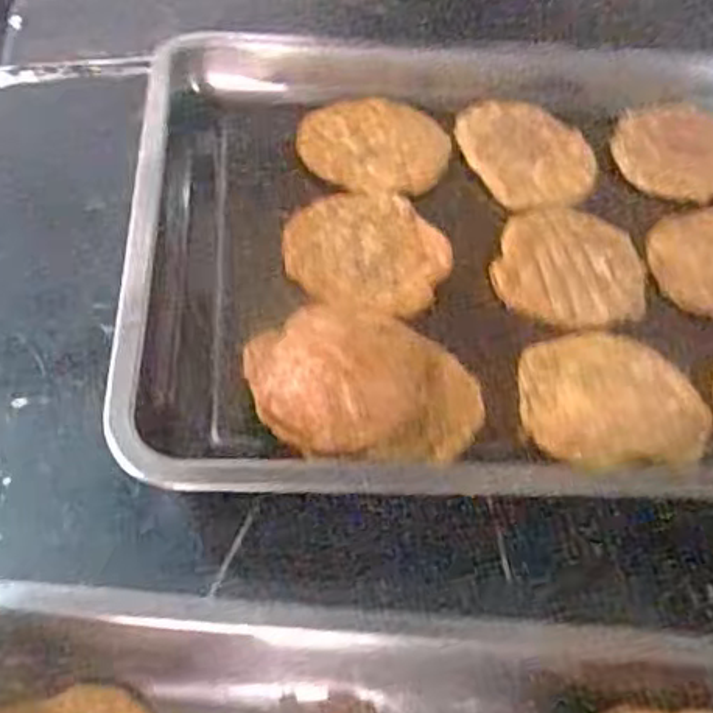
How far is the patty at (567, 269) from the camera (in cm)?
58.0
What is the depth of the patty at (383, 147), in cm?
65.5
